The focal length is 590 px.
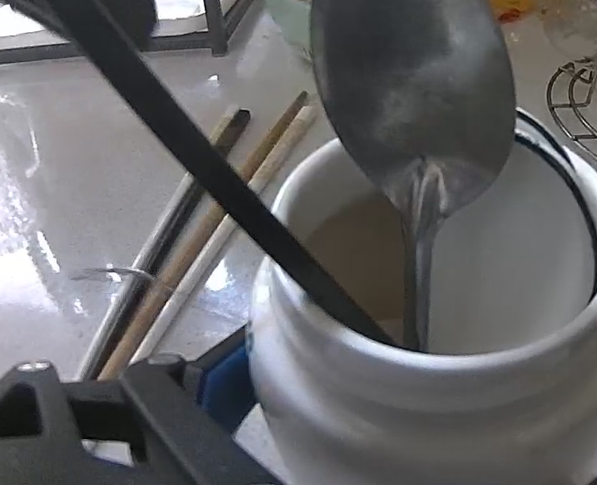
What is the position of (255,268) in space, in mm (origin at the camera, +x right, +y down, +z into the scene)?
(-20, 12, 270)

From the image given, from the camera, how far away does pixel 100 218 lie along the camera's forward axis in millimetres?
310

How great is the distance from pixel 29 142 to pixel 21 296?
14.4 cm

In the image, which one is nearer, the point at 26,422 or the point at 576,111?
the point at 26,422

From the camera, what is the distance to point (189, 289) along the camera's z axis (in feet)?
0.87

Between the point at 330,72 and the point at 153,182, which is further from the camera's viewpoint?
the point at 153,182

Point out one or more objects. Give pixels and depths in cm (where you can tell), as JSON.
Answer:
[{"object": "white ceramic jar", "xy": [445, 396], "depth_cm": 7.8}, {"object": "thin dark rod", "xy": [171, 122]}, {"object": "steel spoon", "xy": [412, 66], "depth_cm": 8.6}]

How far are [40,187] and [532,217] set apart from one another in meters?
0.31

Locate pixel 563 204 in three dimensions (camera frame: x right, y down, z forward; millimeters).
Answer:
(45, -6, 95)

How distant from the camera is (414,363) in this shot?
78 mm

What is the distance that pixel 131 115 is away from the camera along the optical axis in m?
0.38

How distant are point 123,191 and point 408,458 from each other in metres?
0.27

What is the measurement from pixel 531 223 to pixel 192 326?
18.2cm

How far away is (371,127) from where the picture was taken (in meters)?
0.09

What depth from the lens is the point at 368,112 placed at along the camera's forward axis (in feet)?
0.30

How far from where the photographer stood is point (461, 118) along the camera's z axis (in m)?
0.09

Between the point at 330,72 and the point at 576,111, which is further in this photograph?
the point at 576,111

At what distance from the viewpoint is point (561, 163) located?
0.10m
